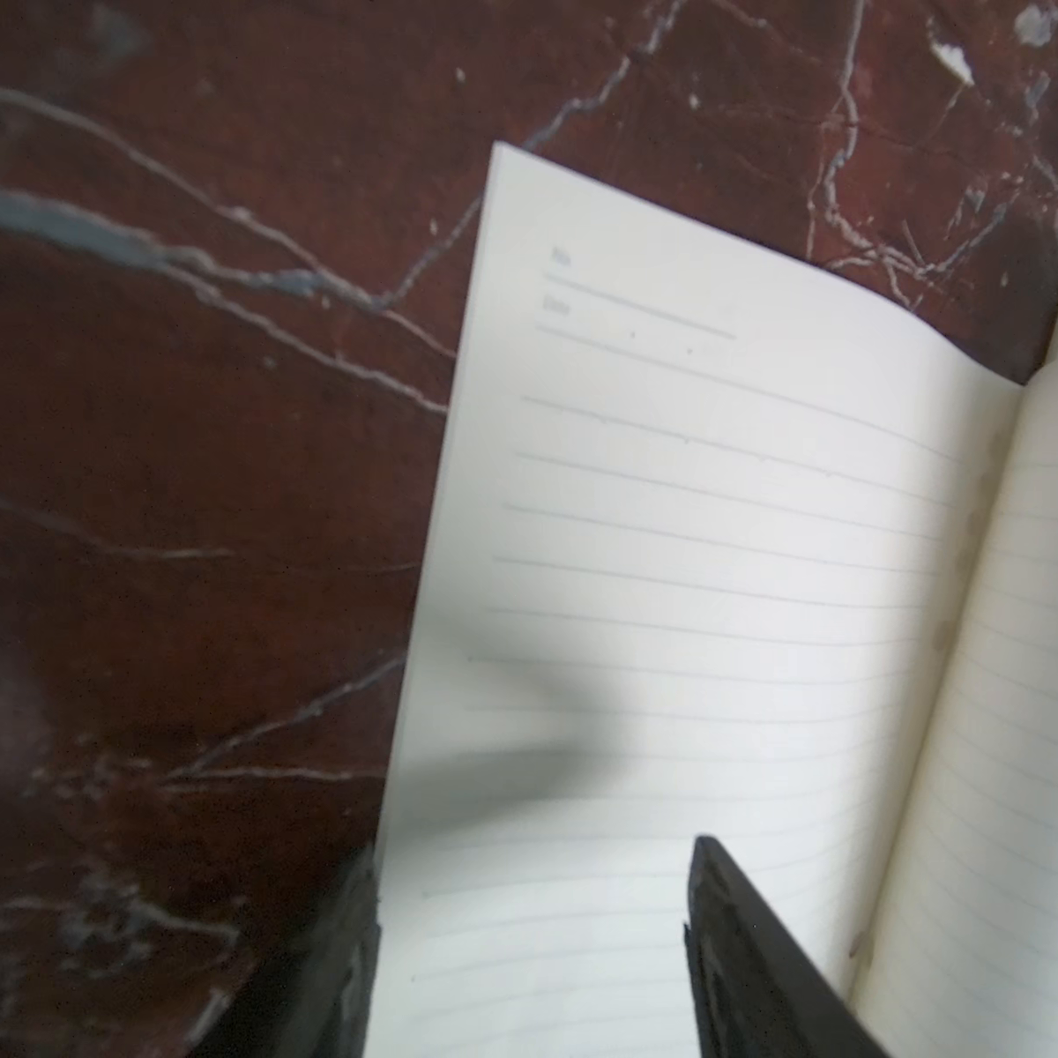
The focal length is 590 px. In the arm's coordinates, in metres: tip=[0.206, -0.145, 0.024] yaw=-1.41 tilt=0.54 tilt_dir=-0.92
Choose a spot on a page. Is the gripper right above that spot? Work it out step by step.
Page: pixel (725, 446)
Spot straight below the gripper: (500, 813)
Error right in the image ≈ 0.046 m
Error up in the image ≈ 0.058 m
Image right, in the arm's axes = (cos(yaw), sin(yaw)) = (cos(-1.41), sin(-1.41)) = (0.160, -0.987)
Image up, in the arm's axes = (-sin(yaw), cos(yaw)) = (0.987, 0.160)
Move = error right * image right + error up * image up = 0.046 * (0.160, -0.987) + 0.058 * (0.987, 0.160) = (0.065, -0.036) m
Goal = tip + move = (0.206, -0.145) + (0.065, -0.036) = (0.271, -0.181) m
Distance to move = sqrt(0.065^2 + (-0.036)^2) = 0.074 m
Lined up (within 0.02 m)? 0.074 >= 0.02, so no
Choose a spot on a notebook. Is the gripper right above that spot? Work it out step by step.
Notebook: pixel (843, 604)
Spot straight below the gripper: (500, 813)
Error right in the image ≈ 0.083 m
Error up in the image ≈ 0.024 m
Image right, in the arm's axes = (cos(yaw), sin(yaw)) = (cos(-1.41), sin(-1.41)) = (0.160, -0.987)
Image up, in the arm's axes = (-sin(yaw), cos(yaw)) = (0.987, 0.160)
Move = error right * image right + error up * image up = 0.083 * (0.160, -0.987) + 0.024 * (0.987, 0.160) = (0.037, -0.078) m
Goal = tip + move = (0.206, -0.145) + (0.037, -0.078) = (0.243, -0.223) m
Distance to move = sqrt(0.037^2 + (-0.078)^2) = 0.086 m
Lined up (within 0.02 m)? 0.086 >= 0.02, so no
